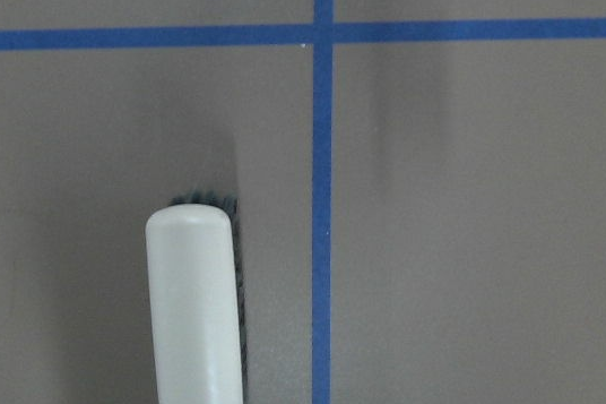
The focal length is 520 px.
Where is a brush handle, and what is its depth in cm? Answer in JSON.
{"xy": [189, 246], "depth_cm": 22.5}
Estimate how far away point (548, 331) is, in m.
0.280
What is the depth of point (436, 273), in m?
0.279
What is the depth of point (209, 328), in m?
0.231
